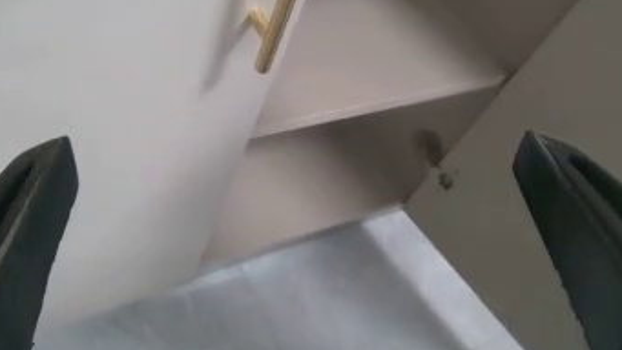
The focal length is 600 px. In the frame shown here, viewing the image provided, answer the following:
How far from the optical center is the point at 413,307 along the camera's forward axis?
106.9 centimetres

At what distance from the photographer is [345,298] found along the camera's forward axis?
3.365ft

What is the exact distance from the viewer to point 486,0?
0.804 m

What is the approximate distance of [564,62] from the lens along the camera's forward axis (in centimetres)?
73.4

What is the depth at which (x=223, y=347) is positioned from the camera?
89.3 cm

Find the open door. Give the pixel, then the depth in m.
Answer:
(588, 48), 0.704 m

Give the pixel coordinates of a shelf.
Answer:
(394, 75)

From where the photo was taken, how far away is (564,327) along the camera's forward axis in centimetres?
83.1

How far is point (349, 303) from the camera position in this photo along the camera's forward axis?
3.359 feet
